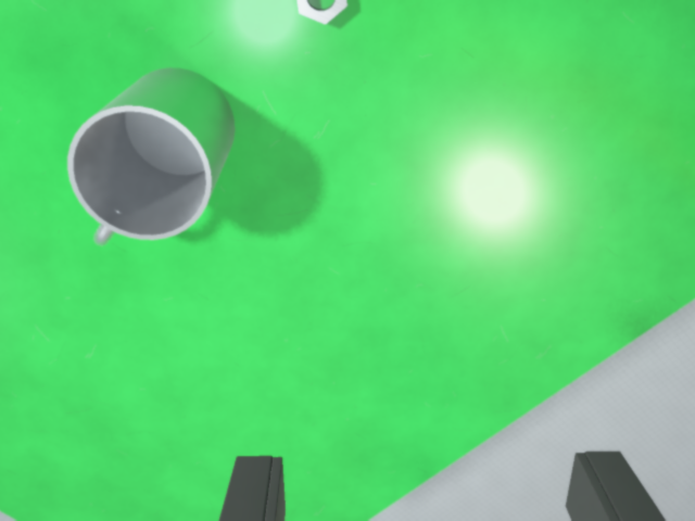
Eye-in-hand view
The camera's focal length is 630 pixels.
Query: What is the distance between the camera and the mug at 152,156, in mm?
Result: Roughly 473 mm
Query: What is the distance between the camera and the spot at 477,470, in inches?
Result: Roughly 68.7 in
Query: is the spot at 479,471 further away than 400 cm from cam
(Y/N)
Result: N
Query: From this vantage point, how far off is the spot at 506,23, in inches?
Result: Roughly 17.4 in
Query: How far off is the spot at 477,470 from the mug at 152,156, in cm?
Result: Roughly 152.0 cm
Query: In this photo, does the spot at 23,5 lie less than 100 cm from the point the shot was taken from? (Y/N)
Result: Y
